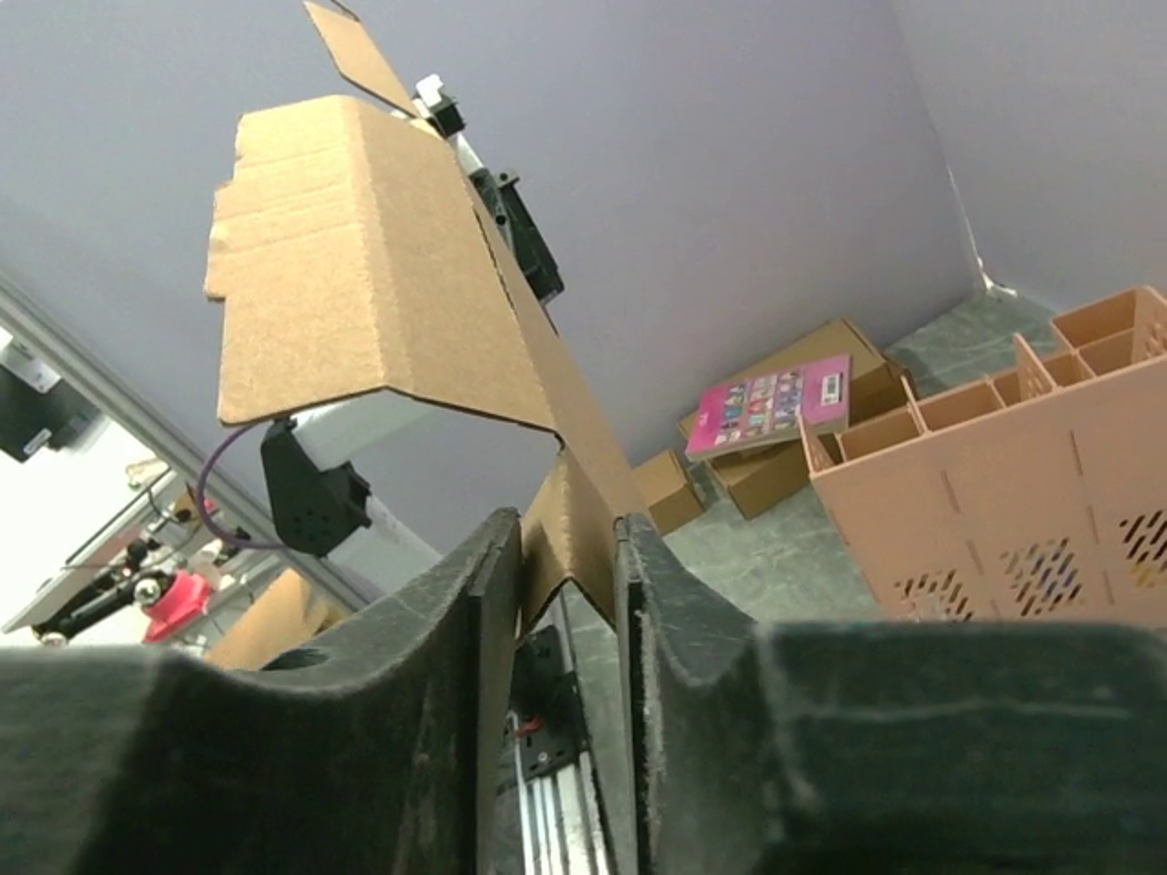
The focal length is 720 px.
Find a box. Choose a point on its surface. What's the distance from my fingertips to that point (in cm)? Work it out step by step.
Where the fingertips would meet: pixel (582, 513), depth ~ 14.9 cm
Box: pixel (662, 478), depth ~ 96.9 cm
Forward = object depth - fingertip depth = 96.9 - 14.9 = 82.0 cm
Right of the fingertips ~ 9.1 cm
Down from the fingertips ~ 4.5 cm
Total distance = sqrt(forward**2 + right**2 + down**2) = sqrt(82.0**2 + 9.1**2 + 4.5**2) = 82.6 cm
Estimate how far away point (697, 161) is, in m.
0.87
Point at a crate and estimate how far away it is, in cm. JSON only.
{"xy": [1007, 496], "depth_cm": 49.9}
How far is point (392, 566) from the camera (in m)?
0.69
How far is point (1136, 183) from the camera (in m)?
0.65
